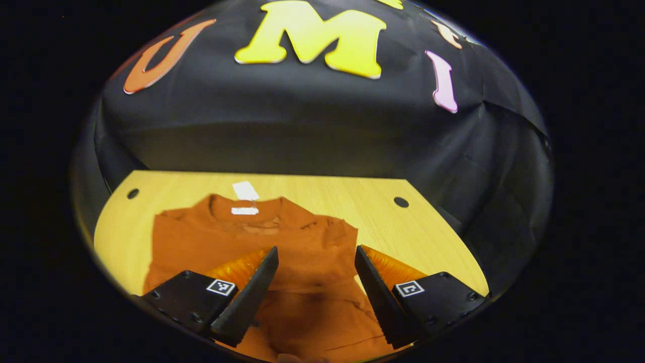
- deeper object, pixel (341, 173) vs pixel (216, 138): pixel (341, 173)
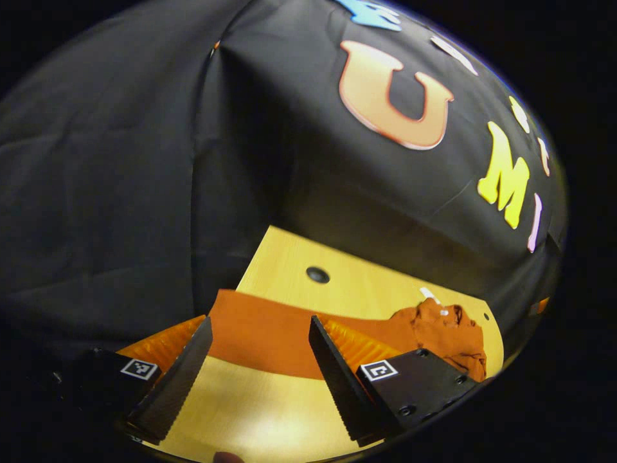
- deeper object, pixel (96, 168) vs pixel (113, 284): pixel (113, 284)
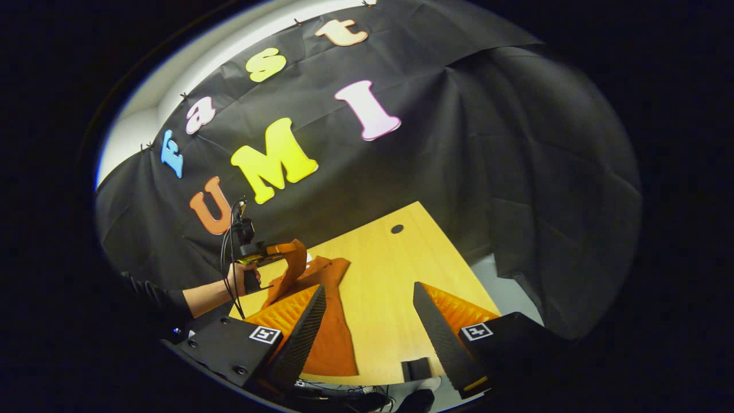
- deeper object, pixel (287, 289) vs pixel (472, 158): pixel (472, 158)
